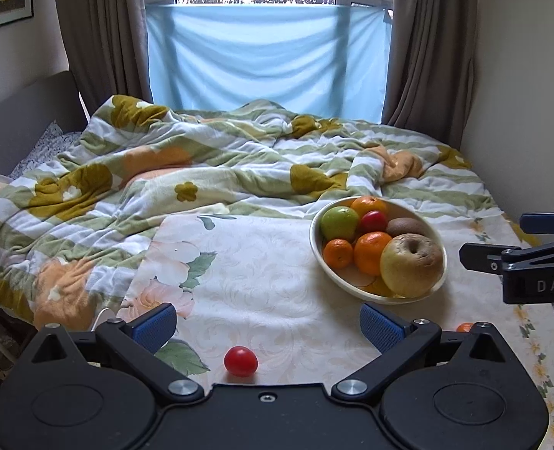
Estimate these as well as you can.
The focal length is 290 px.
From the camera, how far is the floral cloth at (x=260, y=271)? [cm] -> 35.6
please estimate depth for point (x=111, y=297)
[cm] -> 52.2
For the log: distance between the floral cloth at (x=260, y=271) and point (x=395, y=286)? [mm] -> 165
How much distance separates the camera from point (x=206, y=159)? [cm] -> 89.9
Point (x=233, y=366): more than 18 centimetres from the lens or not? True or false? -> true
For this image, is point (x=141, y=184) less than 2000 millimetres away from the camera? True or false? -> true
